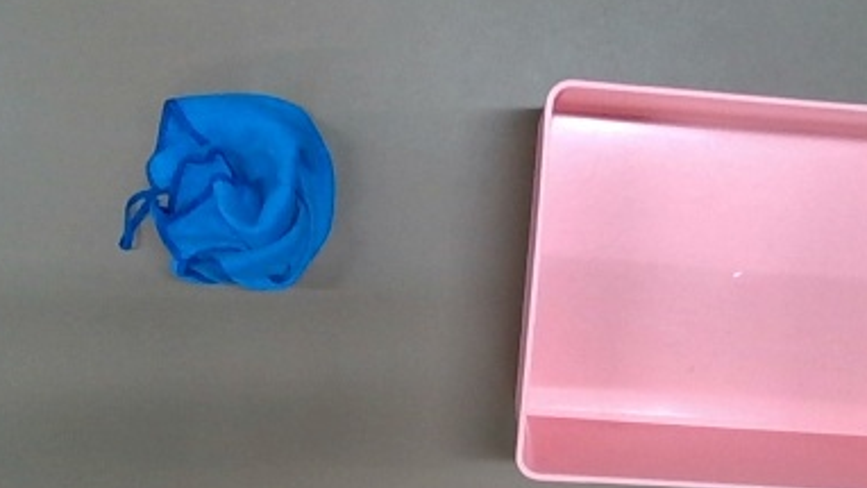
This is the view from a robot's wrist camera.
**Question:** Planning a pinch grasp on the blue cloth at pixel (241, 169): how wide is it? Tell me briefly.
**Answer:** Something like 13.0 centimeters.

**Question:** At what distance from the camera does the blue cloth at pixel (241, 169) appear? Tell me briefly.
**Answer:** Close to 59.3 centimeters.

